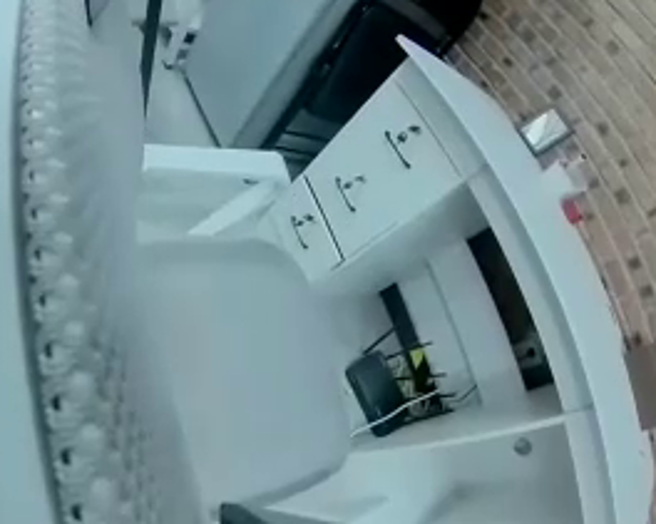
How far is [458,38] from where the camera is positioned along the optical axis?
4.140 feet

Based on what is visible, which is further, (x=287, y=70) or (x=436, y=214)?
(x=287, y=70)

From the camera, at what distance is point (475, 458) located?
49.06 inches

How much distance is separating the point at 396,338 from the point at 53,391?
1.511 metres

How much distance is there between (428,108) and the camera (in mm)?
884

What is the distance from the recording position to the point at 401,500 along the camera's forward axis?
1085 millimetres

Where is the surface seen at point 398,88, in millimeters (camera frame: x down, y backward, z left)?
(-408, -929, -184)

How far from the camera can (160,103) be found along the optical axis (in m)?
1.315

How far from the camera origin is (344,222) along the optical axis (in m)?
1.062

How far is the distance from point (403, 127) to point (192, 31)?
1028 mm

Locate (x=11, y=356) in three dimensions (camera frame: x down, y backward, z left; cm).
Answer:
(1.4, -4.4, 5.0)

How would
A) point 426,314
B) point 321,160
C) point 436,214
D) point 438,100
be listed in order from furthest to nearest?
1. point 426,314
2. point 321,160
3. point 436,214
4. point 438,100

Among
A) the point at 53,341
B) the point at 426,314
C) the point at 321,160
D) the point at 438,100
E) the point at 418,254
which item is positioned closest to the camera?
the point at 53,341

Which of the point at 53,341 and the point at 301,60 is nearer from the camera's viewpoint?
the point at 53,341

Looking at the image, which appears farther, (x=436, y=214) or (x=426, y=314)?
(x=426, y=314)

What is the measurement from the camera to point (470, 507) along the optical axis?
109.8 cm

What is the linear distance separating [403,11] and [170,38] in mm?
985

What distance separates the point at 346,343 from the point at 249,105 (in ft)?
2.830

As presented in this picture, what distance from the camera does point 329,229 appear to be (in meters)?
1.096

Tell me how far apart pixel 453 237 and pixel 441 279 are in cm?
16.4

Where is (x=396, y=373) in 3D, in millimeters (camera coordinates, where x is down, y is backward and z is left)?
(384, -1362, -254)

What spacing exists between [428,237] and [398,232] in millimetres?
170

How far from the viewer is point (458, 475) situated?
1278 mm
